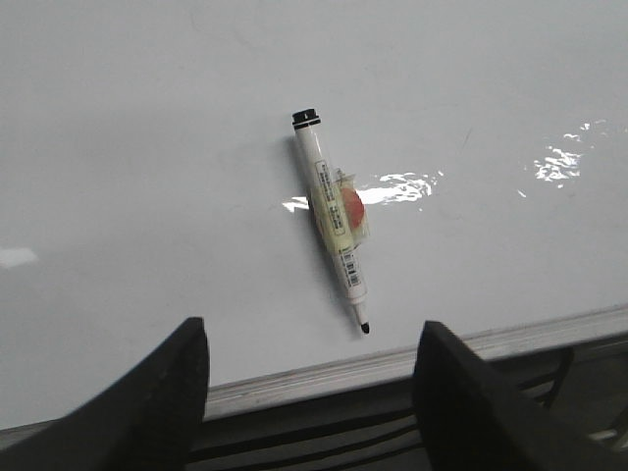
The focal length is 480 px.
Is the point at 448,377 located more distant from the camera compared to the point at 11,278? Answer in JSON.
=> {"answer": false}
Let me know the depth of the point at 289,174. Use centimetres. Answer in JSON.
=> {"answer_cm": 29.0}
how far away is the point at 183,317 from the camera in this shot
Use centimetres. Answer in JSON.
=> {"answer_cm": 29.1}
